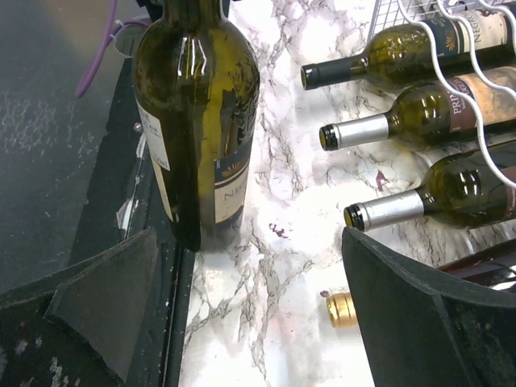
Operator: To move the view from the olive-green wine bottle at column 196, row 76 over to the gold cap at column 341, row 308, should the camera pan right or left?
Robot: right
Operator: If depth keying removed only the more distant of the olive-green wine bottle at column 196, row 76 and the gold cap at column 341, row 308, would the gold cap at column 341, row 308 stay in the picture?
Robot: no
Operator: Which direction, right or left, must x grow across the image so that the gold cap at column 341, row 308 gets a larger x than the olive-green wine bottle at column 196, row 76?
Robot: right
